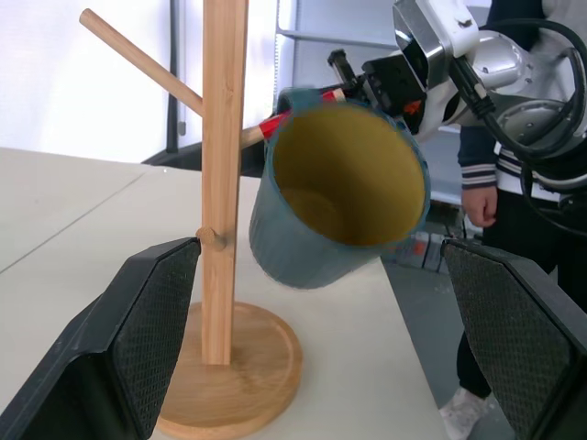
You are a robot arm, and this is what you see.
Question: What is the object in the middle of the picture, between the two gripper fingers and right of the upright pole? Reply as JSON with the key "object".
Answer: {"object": "mug"}

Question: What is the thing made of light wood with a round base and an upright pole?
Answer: It is a wooden stand with pegs, which looks like a mug rack.

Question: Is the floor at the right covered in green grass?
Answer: No, the floor there is a plain grey surface.

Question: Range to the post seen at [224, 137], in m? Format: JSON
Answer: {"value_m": 0.197}

